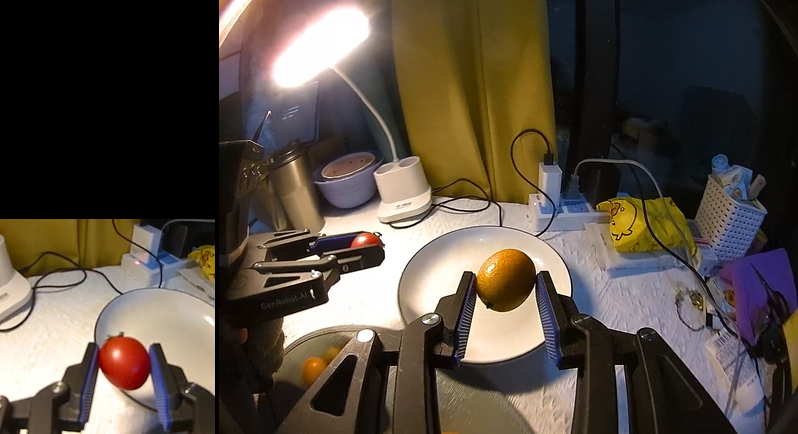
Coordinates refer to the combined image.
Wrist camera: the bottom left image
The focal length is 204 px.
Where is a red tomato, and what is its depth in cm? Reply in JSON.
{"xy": [124, 363], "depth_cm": 10.2}
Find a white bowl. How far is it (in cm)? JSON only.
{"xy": [190, 324], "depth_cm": 26.1}
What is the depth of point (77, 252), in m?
0.33
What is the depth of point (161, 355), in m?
0.10
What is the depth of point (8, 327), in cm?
21.8
